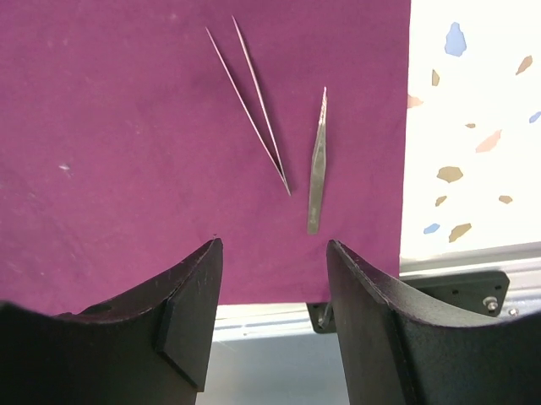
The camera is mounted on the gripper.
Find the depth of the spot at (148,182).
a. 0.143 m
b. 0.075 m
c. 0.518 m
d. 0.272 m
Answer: d. 0.272 m
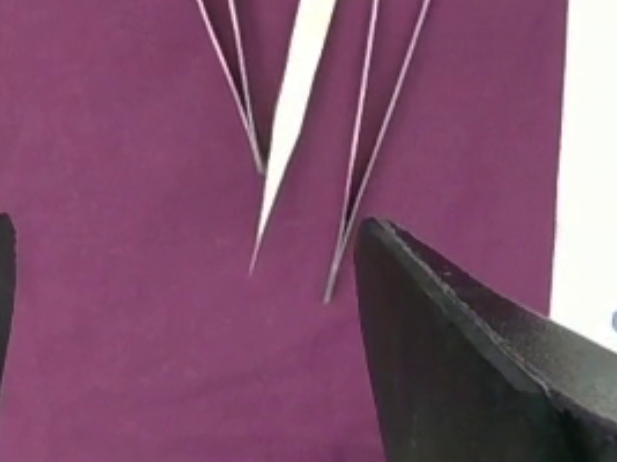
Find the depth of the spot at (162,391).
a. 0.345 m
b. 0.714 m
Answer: a. 0.345 m
